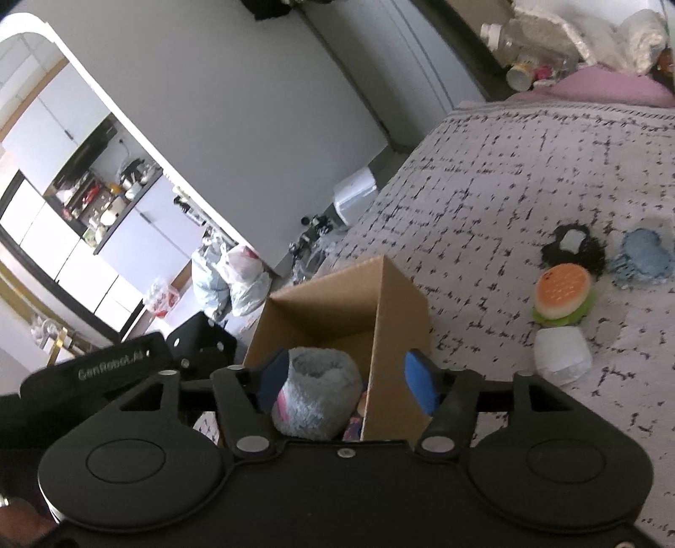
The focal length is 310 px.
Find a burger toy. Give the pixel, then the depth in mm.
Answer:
(563, 293), 211 mm

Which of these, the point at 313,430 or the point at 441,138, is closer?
the point at 313,430

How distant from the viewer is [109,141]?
2001 millimetres

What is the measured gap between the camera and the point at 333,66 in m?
1.314

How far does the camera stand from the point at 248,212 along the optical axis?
1.316 metres

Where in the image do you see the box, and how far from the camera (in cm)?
(333, 304), 33.3 cm

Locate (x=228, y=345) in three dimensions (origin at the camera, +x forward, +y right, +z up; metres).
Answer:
(1.280, -0.510, -0.295)

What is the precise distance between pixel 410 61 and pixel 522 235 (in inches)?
45.02

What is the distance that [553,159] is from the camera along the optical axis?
331 millimetres

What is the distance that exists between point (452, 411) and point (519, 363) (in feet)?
0.677

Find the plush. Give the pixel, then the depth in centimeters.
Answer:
(314, 396), 24.8 centimeters

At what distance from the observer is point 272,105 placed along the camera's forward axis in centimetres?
122.6

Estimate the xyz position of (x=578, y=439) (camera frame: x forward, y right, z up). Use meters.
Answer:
(0.047, 0.050, -0.035)

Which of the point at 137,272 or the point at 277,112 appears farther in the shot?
the point at 137,272

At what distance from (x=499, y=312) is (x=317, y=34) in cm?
156.2

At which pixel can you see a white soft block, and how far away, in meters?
[561,354], 0.186 meters

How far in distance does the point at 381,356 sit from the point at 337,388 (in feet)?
0.231

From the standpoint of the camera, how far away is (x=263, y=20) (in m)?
1.032

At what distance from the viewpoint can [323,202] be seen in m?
1.507

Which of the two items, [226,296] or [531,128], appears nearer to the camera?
[531,128]

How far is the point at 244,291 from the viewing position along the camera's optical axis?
4.628 ft
